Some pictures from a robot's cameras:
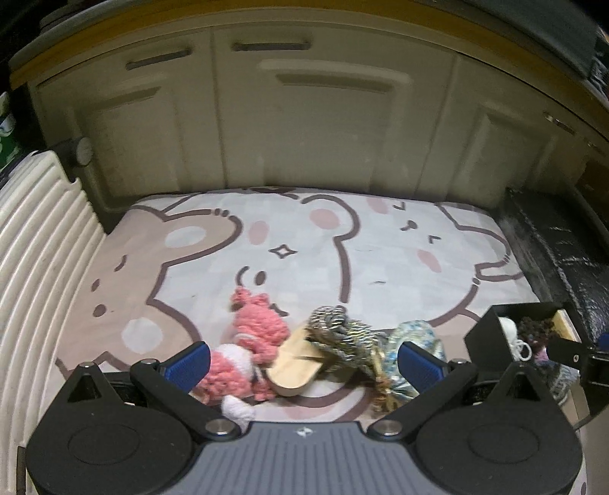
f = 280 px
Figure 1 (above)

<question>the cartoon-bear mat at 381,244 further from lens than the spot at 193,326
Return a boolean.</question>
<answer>True</answer>
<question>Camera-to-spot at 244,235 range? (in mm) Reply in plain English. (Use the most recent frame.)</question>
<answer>The spot at 244,235 is at a depth of 410 millimeters.</answer>
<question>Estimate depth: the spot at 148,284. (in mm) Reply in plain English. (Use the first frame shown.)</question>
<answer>The spot at 148,284 has a depth from the camera of 349 millimeters.</answer>
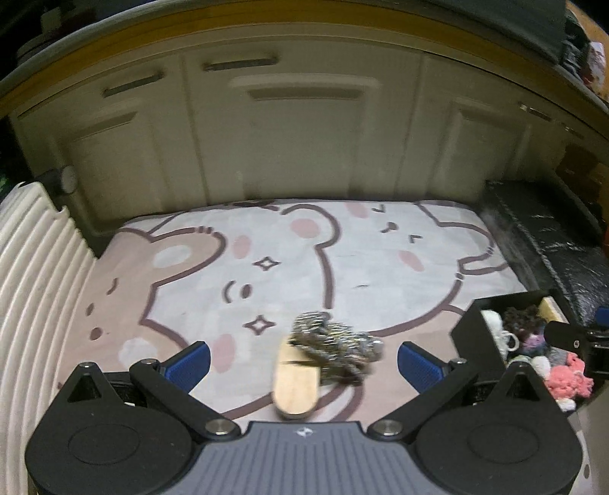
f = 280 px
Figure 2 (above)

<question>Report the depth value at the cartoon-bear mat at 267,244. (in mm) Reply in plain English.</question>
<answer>The cartoon-bear mat at 267,244 sits 429 millimeters from the camera.</answer>
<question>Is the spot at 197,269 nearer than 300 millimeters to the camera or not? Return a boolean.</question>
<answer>False</answer>
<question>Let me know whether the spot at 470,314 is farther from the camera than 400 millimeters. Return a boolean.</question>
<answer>False</answer>
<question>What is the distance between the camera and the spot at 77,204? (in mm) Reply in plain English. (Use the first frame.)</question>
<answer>In camera coordinates, the spot at 77,204 has a depth of 328 millimeters.</answer>
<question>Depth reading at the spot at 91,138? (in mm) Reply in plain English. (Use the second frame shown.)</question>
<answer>The spot at 91,138 lies at roughly 337 millimeters from the camera.</answer>
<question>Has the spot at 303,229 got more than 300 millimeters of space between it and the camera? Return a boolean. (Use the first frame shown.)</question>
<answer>True</answer>
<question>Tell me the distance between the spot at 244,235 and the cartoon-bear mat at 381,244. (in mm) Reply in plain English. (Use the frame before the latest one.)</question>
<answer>Straight-line distance, the spot at 244,235 to the cartoon-bear mat at 381,244: 204 millimeters.</answer>
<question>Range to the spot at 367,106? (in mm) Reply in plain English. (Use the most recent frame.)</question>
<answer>Measured from the camera, the spot at 367,106 is 375 millimeters away.</answer>
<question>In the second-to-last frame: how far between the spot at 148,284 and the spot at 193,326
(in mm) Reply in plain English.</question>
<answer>The spot at 193,326 lies at a distance from the spot at 148,284 of about 103 millimeters.</answer>
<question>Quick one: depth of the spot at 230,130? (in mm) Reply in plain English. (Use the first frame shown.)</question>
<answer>The spot at 230,130 has a depth from the camera of 397 millimeters.</answer>
